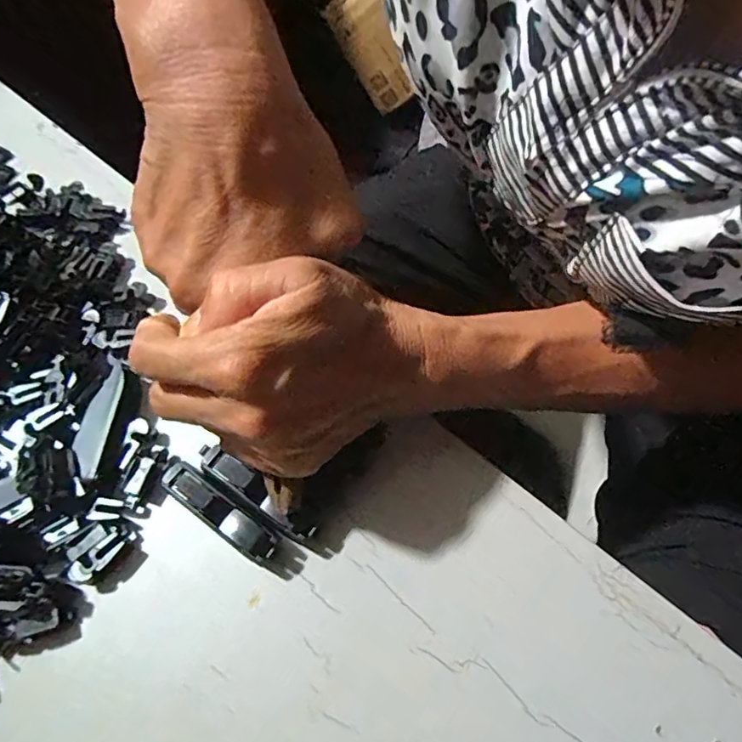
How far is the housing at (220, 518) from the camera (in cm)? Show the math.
Opposite edges: (166, 469), (272, 555)
Physical size: about 6.5 cm
Size in the image = sqrt((272 - 166)^2 + (555 - 469)^2) = 136 px
Focal length: about 540 px
Distance = focal length * physical size / size in the image = 540 * 6.5 / 136 = 25.8 cm
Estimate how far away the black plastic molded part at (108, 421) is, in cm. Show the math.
Opposite edges: (131, 370), (80, 478)
Physical size: about 6.0 cm
Size in the image = sqrt((131 - 80)^2 + (478 - 370)^2) = 119 px
Distance = focal length * physical size / size in the image = 540 * 6.0 / 119 = 27.2 cm
